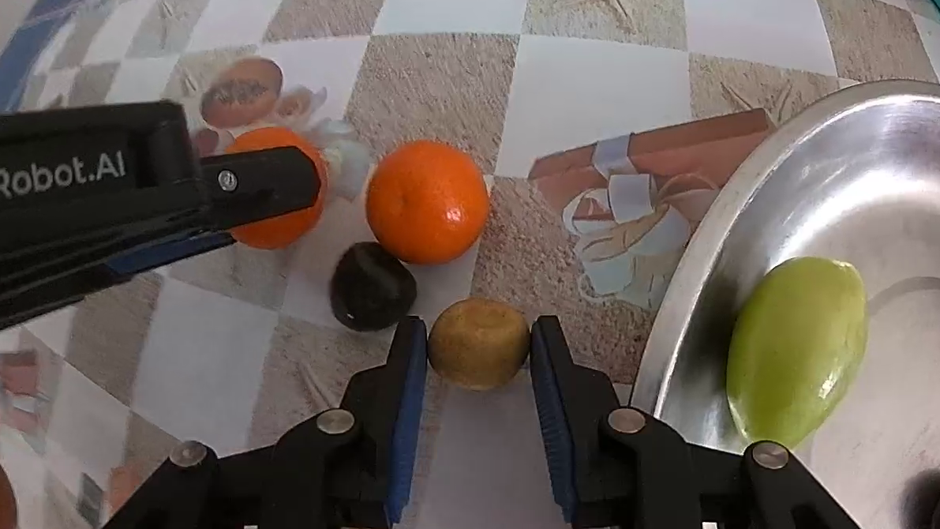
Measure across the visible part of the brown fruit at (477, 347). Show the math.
True span: about 2.5 cm
Edges: (468, 389), (488, 299)
Apparent span = sqrt((488 - 468)^2 + (389 - 299)^2) = 92 px
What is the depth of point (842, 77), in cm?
14.8
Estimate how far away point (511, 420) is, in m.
0.13
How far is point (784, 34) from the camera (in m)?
0.16
